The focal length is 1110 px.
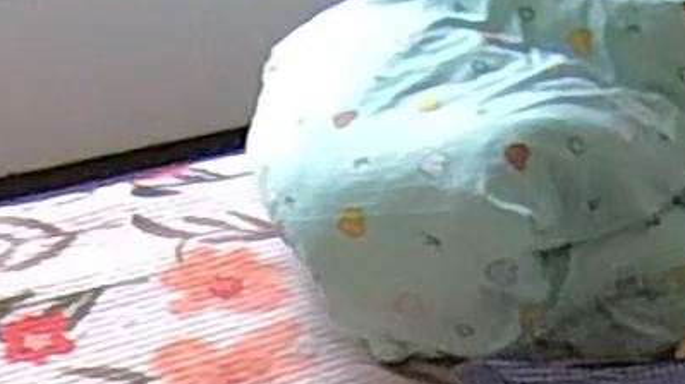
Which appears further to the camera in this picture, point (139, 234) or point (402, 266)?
point (139, 234)

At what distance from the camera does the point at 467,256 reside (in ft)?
4.155

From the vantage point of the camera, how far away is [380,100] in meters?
1.405

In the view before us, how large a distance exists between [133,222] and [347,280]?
0.421 metres

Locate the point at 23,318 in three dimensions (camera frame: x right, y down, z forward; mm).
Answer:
(-416, 165, 1444)

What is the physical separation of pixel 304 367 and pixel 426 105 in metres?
0.368

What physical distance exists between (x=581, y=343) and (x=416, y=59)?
433 millimetres

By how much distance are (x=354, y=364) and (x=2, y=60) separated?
3.252 ft

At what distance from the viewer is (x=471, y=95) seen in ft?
4.509

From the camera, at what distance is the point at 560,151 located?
1.292 m

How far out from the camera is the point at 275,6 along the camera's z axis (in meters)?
2.193

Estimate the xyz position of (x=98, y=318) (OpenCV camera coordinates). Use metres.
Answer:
(-0.322, 0.167, 1.462)

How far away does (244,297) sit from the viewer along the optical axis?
4.950ft

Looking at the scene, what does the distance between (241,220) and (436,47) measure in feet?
1.304

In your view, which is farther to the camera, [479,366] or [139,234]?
[139,234]

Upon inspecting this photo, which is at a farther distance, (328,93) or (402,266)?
(328,93)

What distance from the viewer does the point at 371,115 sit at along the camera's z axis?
139.6 centimetres

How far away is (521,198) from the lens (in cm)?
123.6

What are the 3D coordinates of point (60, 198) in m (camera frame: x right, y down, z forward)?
(-0.423, 0.009, 1.670)

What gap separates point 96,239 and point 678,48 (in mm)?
838

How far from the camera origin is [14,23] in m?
2.019
